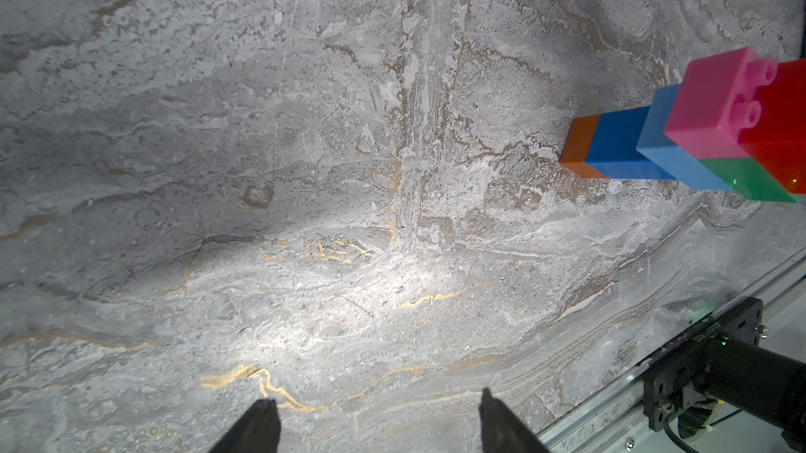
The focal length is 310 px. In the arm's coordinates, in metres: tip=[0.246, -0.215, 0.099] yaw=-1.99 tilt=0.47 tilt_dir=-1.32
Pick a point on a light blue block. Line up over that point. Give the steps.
Light blue block: at (655, 145)
Where the gripper would land: (322, 310)
Error right in the picture ≈ 0.155 m
Error up in the picture ≈ 0.084 m
Picture right, in the arm's axes = (cos(yaw), sin(yaw)) = (cos(-1.99), sin(-1.99)) = (-0.407, -0.913)
Picture up, in the arm's axes = (-sin(yaw), cos(yaw)) = (0.913, -0.407)
Move = error right × picture right + error up × picture up = 0.155 × (-0.407, -0.913) + 0.084 × (0.913, -0.407) = (0.014, -0.176) m
New position = tip + move = (0.246, -0.215) + (0.014, -0.176) = (0.260, -0.391) m
Distance to move = √(0.014² + (-0.176)²) = 0.177 m
Already lined up (within 0.02 m)? 0.177 ≥ 0.02, so no
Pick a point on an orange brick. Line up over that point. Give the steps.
Orange brick: at (582, 130)
Where the gripper would land: (322, 310)
Error right in the picture ≈ 0.177 m
Error up in the picture ≈ 0.100 m
Picture right, in the arm's axes = (cos(yaw), sin(yaw)) = (cos(-1.99), sin(-1.99)) = (-0.407, -0.913)
Picture up, in the arm's axes = (-sin(yaw), cos(yaw)) = (0.913, -0.407)
Move = error right × picture right + error up × picture up = 0.177 × (-0.407, -0.913) + 0.100 × (0.913, -0.407) = (0.019, -0.202) m
New position = tip + move = (0.246, -0.215) + (0.019, -0.202) = (0.265, -0.417) m
Distance to move = √(0.019² + (-0.202)²) = 0.203 m
Already lined up (within 0.02 m)? 0.203 ≥ 0.02, so no
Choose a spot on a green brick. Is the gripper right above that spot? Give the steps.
Green brick: at (742, 172)
Where the gripper would land: (322, 310)
Error right in the picture ≈ 0.188 m
Error up in the picture ≈ 0.070 m
Picture right, in the arm's axes = (cos(yaw), sin(yaw)) = (cos(-1.99), sin(-1.99)) = (-0.407, -0.913)
Picture up, in the arm's axes = (-sin(yaw), cos(yaw)) = (0.913, -0.407)
Move = error right × picture right + error up × picture up = 0.188 × (-0.407, -0.913) + 0.070 × (0.913, -0.407) = (-0.013, -0.200) m
New position = tip + move = (0.246, -0.215) + (-0.013, -0.200) = (0.233, -0.415) m
Distance to move = √((-0.013)² + (-0.200)²) = 0.200 m
Lined up (within 0.02 m)? 0.200 ≥ 0.02, so no
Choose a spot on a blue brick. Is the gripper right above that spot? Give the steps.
Blue brick: at (613, 155)
Where the gripper would land: (322, 310)
Error right in the picture ≈ 0.173 m
Error up in the picture ≈ 0.081 m
Picture right, in the arm's axes = (cos(yaw), sin(yaw)) = (cos(-1.99), sin(-1.99)) = (-0.407, -0.913)
Picture up, in the arm's axes = (-sin(yaw), cos(yaw)) = (0.913, -0.407)
Move = error right × picture right + error up × picture up = 0.173 × (-0.407, -0.913) + 0.081 × (0.913, -0.407) = (0.004, -0.191) m
New position = tip + move = (0.246, -0.215) + (0.004, -0.191) = (0.250, -0.406) m
Distance to move = √(0.004² + (-0.191)²) = 0.191 m
Lined up (within 0.02 m)? 0.191 ≥ 0.02, so no
